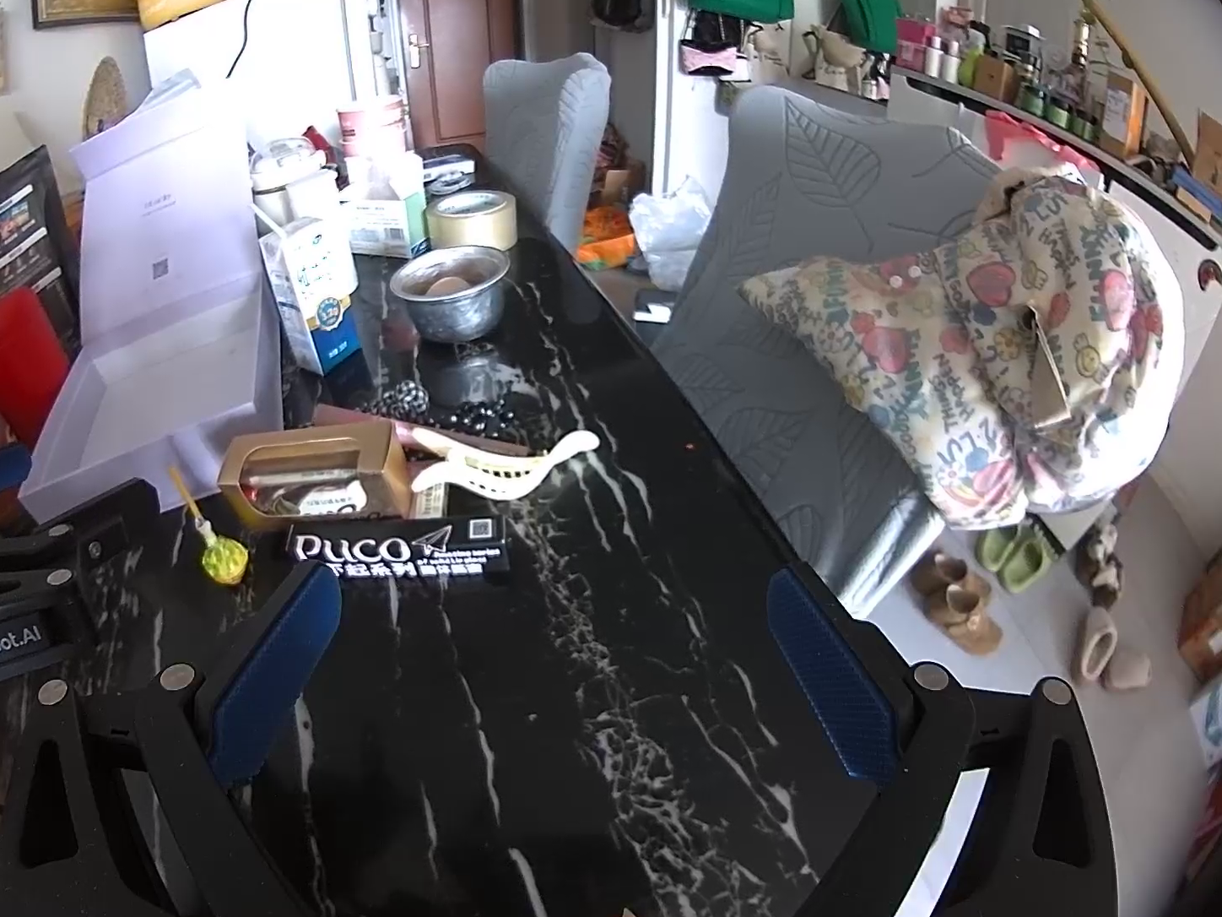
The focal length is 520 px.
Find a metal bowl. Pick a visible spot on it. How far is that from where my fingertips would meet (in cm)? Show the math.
Where the fingertips would meet: at (558, 555), depth ≈ 12.9 cm
Metal bowl: at (469, 312), depth ≈ 39.3 cm
Forward = object depth - fingertip depth = 39.3 - 12.9 = 26.4 cm
Right of the fingertips ≈ -6.6 cm
Down from the fingertips ≈ -11.3 cm
Straight-line distance = √(forward² + right² + down²) = √(26.4² + (-6.6)² + (-11.3)²) = 29.5 cm
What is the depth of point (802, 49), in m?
1.661
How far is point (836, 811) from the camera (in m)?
0.152
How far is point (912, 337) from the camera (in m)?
0.281
